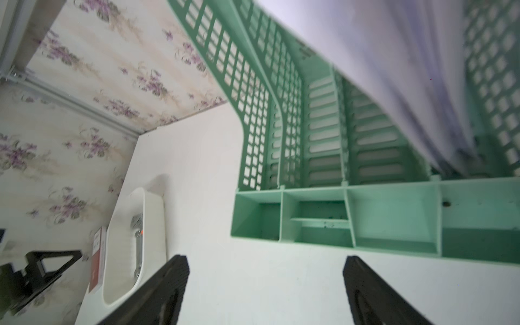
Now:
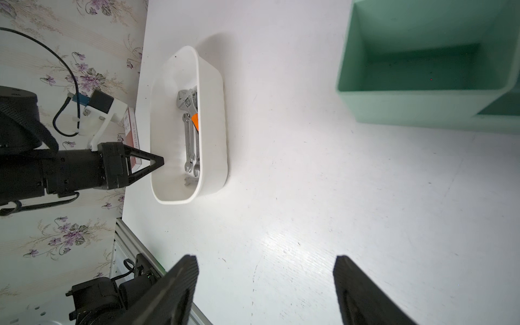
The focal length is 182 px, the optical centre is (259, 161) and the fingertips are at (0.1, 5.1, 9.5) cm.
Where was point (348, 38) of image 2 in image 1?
[236, 210]
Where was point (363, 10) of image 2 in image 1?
[244, 196]
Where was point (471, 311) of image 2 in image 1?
out of view
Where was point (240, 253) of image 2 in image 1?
out of view
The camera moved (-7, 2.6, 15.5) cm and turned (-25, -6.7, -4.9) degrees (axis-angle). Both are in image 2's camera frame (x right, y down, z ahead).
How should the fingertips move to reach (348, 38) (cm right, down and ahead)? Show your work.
In image 1: (236, 210)
Lens distortion: small
Corrected for the turn = (236, 210) rotated by (25, 6.7, 4.9) degrees = (257, 128)
Parallax in x = 257 - 348 = -91 px
Pixels from centre = 257 - 259 = -2 px
Depth = (focal length · move right - pixels from centre · move ahead) / parallax = (182 · (-7) - (-2) · 15.5) / (-91) = (-1274 - (-31)) / (-91) = -1243 / (-91) = 13.7 cm
Right of the camera ≈ 6.7 cm
Down from the camera ≈ -8.7 cm
From the fingertips = (right, down, depth) - fingertips = (6.7, -8.7, 13.7) - (0.1, 5.1, 9.5) = (6.6, -13.8, 4.2) cm
Between the fingers? no
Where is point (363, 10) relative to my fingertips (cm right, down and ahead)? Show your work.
In image 1: (244, 196)
Lens distortion: small, but non-square pixels can throw off triangulation
Estimated depth ≈ 13.6 cm
Right of the camera ≈ 7.8 cm
Down from the camera ≈ -10.6 cm
From the fingertips = (right, down, depth) - fingertips = (7.8, -10.6, 13.6) - (0.1, 5.1, 9.5) = (7.7, -15.7, 4.1) cm
Between the fingers? no
